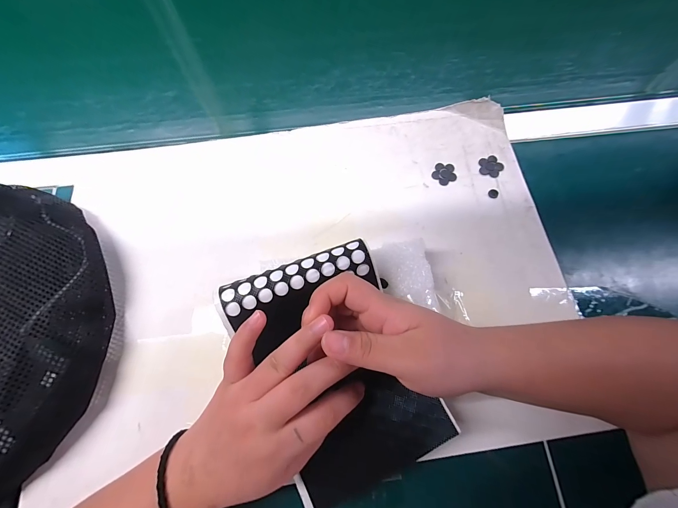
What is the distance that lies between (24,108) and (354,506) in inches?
22.96

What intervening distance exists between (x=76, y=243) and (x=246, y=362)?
23.0cm

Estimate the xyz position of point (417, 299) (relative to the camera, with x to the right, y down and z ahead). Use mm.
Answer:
(65, 38, 240)

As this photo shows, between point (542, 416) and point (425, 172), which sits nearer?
point (542, 416)

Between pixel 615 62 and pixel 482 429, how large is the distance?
46.8 cm

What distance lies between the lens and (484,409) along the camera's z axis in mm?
245

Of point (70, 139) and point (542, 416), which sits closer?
point (542, 416)

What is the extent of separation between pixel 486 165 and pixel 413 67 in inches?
6.68

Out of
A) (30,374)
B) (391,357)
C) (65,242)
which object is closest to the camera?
(391,357)

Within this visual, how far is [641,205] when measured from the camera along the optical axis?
309 mm

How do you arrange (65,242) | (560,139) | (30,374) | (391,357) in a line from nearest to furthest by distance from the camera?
1. (391,357)
2. (30,374)
3. (65,242)
4. (560,139)

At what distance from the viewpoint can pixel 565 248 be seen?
29.6 centimetres

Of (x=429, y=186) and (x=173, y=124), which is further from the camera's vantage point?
(x=173, y=124)

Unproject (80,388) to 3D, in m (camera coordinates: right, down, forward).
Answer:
(-0.214, 0.112, 0.240)

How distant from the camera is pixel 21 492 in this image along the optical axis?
0.23 m

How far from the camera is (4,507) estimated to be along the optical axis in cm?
22.7

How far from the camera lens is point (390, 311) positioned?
0.17 meters

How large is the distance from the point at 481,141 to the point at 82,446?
487 millimetres

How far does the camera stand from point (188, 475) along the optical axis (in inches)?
7.09

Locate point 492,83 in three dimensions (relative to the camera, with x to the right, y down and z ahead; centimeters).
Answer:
(19.4, -21.6, 36.6)

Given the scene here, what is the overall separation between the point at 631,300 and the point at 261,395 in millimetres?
343

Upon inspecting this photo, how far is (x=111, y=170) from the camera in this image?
331 millimetres

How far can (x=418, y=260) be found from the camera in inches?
9.82
